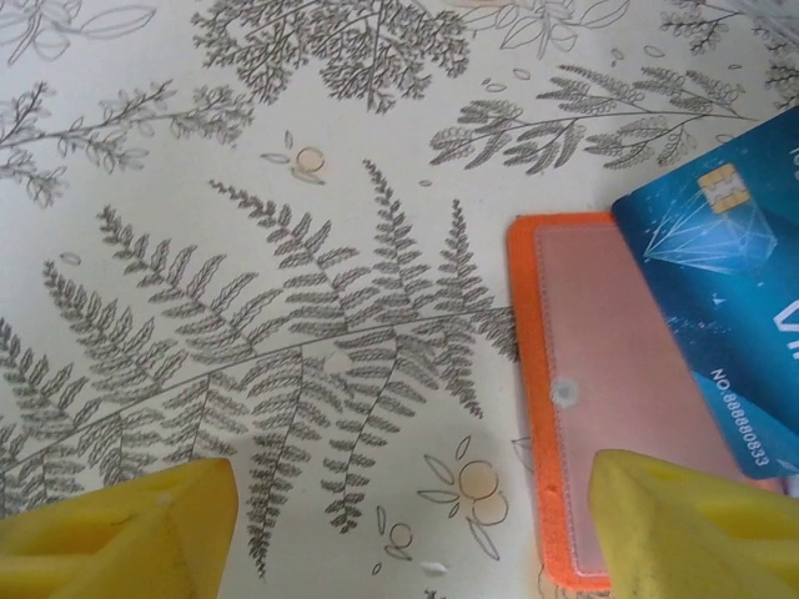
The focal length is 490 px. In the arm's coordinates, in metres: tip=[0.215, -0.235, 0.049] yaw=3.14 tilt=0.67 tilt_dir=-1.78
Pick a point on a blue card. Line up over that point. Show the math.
Blue card: pixel (730, 287)
Going straight down, the gripper lands at: (391, 457)
Error right in the image: about 0.088 m
Error up in the image: about 0.043 m
Image right, in the arm's axes = (cos(yaw), sin(yaw)) = (cos(3.14), sin(3.14)) = (-1.000, 0.002)
Image up, in the arm's axes = (-sin(yaw), cos(yaw)) = (-0.002, -1.000)
Move = error right * image right + error up * image up = 0.088 * (-1.000, 0.002) + 0.043 * (-0.002, -1.000) = (-0.088, -0.043) m
New position = tip + move = (0.215, -0.235) + (-0.088, -0.043) = (0.127, -0.278) m
Length of the move = sqrt((-0.088)^2 + (-0.043)^2) = 0.098 m
Already lined up (within 0.02 m)? 0.098 >= 0.02, so no
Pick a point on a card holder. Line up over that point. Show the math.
Card holder: pixel (599, 362)
Going straight down, the gripper lands at: (391, 457)
Error right in the image: about 0.060 m
Error up in the image: about 0.025 m
Image right, in the arm's axes = (cos(yaw), sin(yaw)) = (cos(3.14), sin(3.14)) = (-1.000, 0.002)
Image up, in the arm's axes = (-sin(yaw), cos(yaw)) = (-0.002, -1.000)
Move = error right * image right + error up * image up = 0.060 * (-1.000, 0.002) + 0.025 * (-0.002, -1.000) = (-0.060, -0.025) m
New position = tip + move = (0.215, -0.235) + (-0.060, -0.025) = (0.155, -0.260) m
Length of the move = sqrt((-0.060)^2 + (-0.025)^2) = 0.065 m
Already lined up (within 0.02 m)? 0.065 >= 0.02, so no
